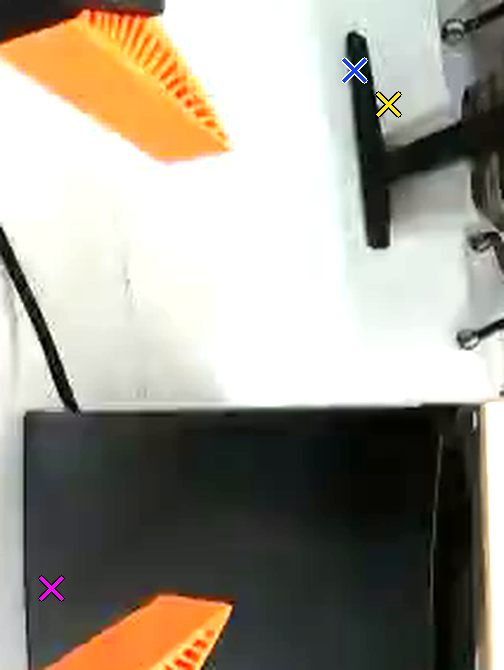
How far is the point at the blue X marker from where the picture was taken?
1.49 m.
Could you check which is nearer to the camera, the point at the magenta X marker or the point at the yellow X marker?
The point at the magenta X marker.
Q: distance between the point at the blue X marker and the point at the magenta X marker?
1.35 m.
